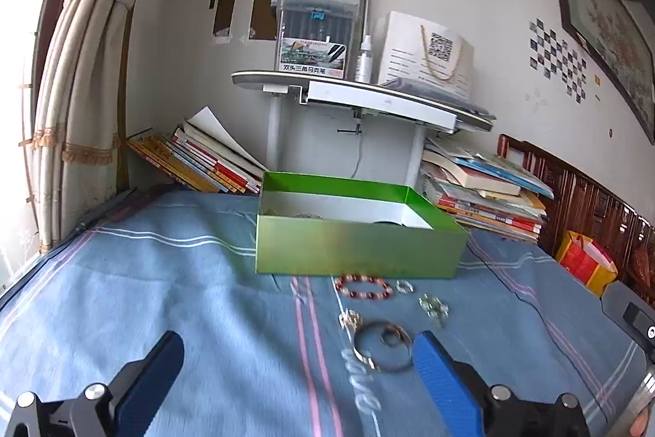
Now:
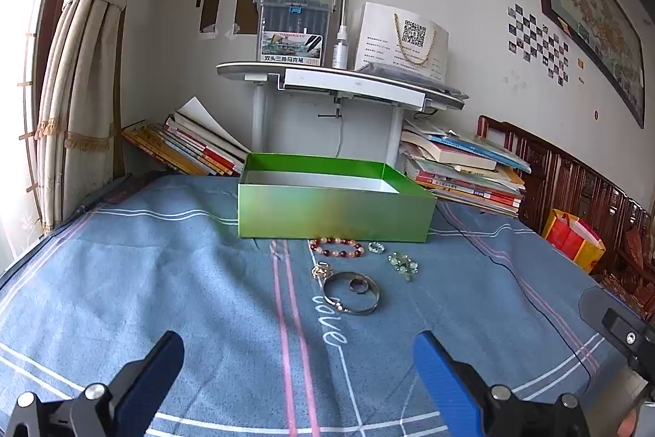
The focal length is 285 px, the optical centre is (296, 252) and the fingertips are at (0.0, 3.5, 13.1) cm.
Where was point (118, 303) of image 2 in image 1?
[122, 353]
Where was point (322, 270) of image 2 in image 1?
[352, 319]
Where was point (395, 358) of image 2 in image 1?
[430, 423]
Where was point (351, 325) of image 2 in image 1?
[385, 387]
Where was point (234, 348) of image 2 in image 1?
[258, 419]
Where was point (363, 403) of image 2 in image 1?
out of view
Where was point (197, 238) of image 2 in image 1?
[209, 272]
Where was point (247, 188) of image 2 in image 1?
[267, 220]
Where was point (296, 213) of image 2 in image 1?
[320, 248]
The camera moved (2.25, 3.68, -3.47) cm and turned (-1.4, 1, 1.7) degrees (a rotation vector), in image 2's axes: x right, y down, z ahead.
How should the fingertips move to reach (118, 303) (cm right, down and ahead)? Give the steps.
Same point in image 1: (122, 353)
Lens distortion: too large to triangulate
Depth ≈ 23.3 cm
Right of the camera ≈ -17.3 cm
Down from the camera ≈ 4.9 cm
From the fingertips = (right, down, depth) - fingertips = (-17.3, 4.9, 23.3) - (0.0, 3.5, 13.1) = (-17.3, 1.4, 10.2) cm
Between the fingers? no
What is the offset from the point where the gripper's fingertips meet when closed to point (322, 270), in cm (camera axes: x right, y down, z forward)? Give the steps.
Same point in image 1: (352, 319)
Lens distortion: small
With the camera's turn undone = (352, 319) rotated by (1.4, -1, -1.7) degrees = (348, 310)
Shift in y = 310 - 270 = 40 px
Pixels from centre = 310 - 252 = 58 px
Depth = (focal length · move down - pixels from centre · move ahead) / shift = (285 · 3.68 - 58 · (-3.47)) / 40 = (1048.8 - (-201.26)) / 40 = 1250.06 / 40 = 31.3 cm
Right of the camera = (x - centre x) · depth / focal length = (322 - 296) · 31.3 / 285 = 2.9 cm
Down from the camera = (y - centre y) · depth / focal length = (270 - 252) · 31.3 / 285 = 2.0 cm
From the fingertips = (right, down, depth) - fingertips = (2.9, 2.0, 31.3) - (0.0, 3.5, 13.1) = (2.9, -1.5, 18.2) cm
Between the fingers? no
